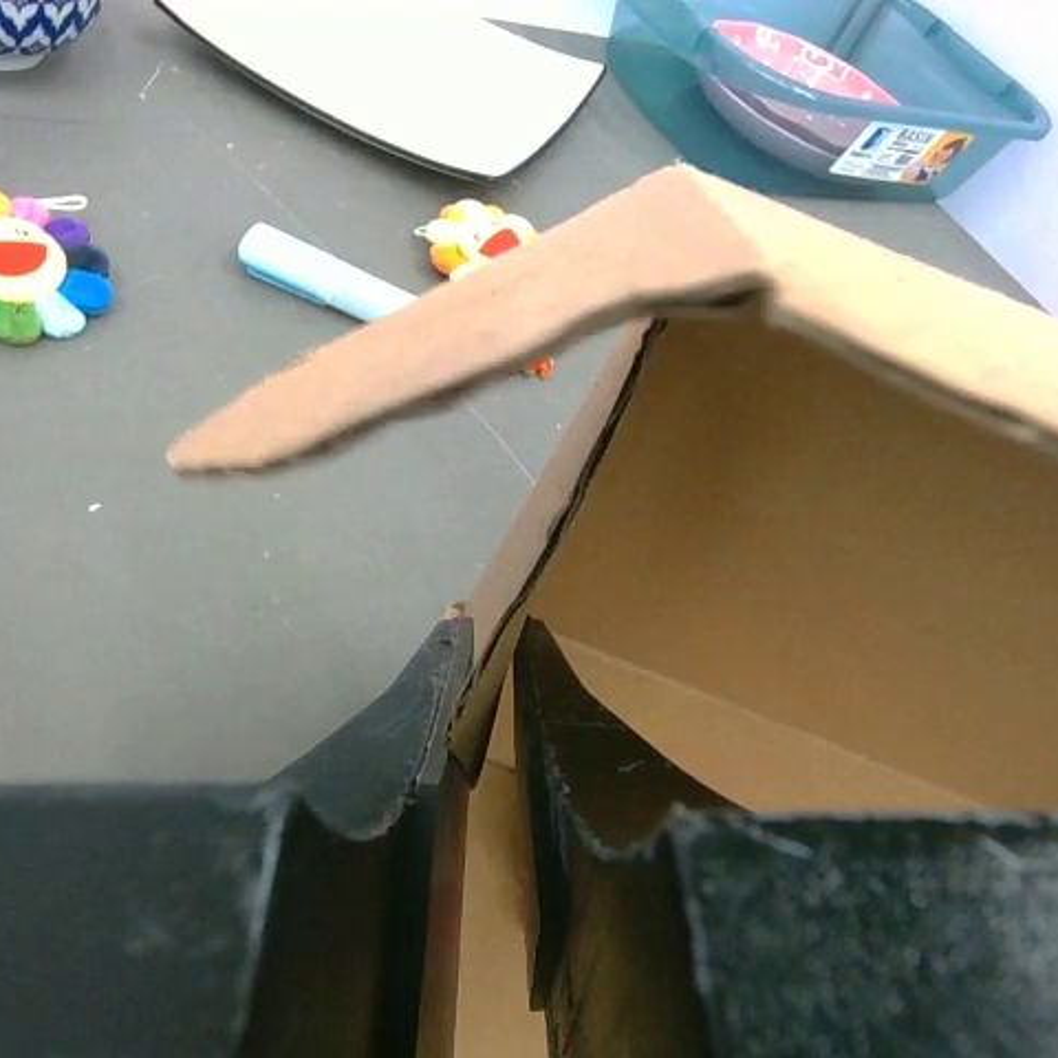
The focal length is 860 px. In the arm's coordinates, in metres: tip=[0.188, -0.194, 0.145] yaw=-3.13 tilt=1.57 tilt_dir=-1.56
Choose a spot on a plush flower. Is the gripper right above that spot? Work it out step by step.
Plush flower: at (12, 270)
Spot straight below the gripper: (342, 881)
Gap right in the picture ≈ -0.156 m
Gap up in the picture ≈ 0.201 m
Picture right, in the arm's axes = (cos(yaw), sin(yaw)) = (cos(-3.13), sin(-3.13)) = (-1.000, -0.012)
Picture up, in the arm's axes = (-sin(yaw), cos(yaw)) = (0.012, -1.000)
Move = gap right × picture right + gap up × picture up = -0.156 × (-1.000, -0.012) + 0.201 × (0.012, -1.000) = (0.158, -0.199) m
New position = tip + move = (0.188, -0.194) + (0.158, -0.199) = (0.346, -0.393) m
Length of the move = √(0.158² + (-0.199)²) = 0.254 m
Lined up (within 0.02 m)? 0.254 ≥ 0.02, so no
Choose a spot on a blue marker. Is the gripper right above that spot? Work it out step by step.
Blue marker: at (276, 258)
Spot straight below the gripper: (342, 881)
Gap right in the picture ≈ -0.064 m
Gap up in the picture ≈ 0.254 m
Picture right, in the arm's axes = (cos(yaw), sin(yaw)) = (cos(-3.13), sin(-3.13)) = (-1.000, -0.012)
Picture up, in the arm's axes = (-sin(yaw), cos(yaw)) = (0.012, -1.000)
Move = gap right × picture right + gap up × picture up = -0.064 × (-1.000, -0.012) + 0.254 × (0.012, -1.000) = (0.067, -0.253) m
New position = tip + move = (0.188, -0.194) + (0.067, -0.253) = (0.255, -0.447) m
Length of the move = √(0.067² + (-0.253)²) = 0.262 m
Lined up (within 0.02 m)? 0.262 ≥ 0.02, so no
